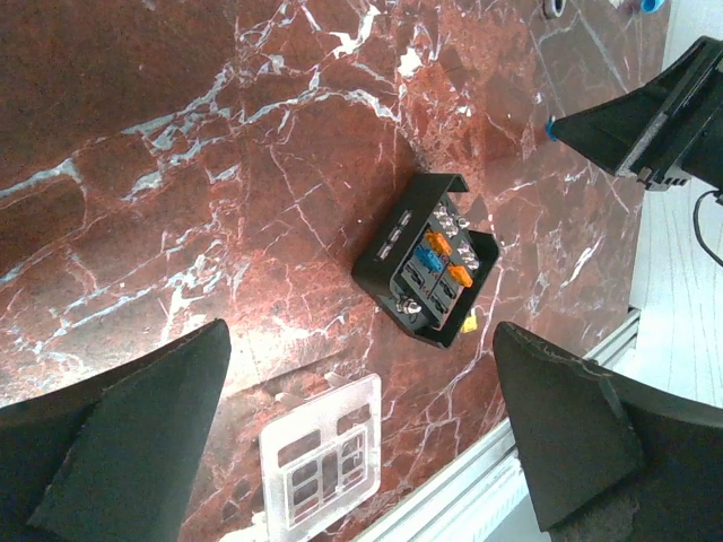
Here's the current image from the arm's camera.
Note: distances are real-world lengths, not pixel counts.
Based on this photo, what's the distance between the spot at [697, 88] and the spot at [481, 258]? roughly 7 in
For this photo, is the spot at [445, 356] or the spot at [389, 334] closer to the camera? the spot at [389, 334]
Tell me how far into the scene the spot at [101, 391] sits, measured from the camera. roughly 3 in
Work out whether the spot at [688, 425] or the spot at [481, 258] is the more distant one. the spot at [481, 258]
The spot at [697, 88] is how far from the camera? roughly 11 in
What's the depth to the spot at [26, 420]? roughly 3 in
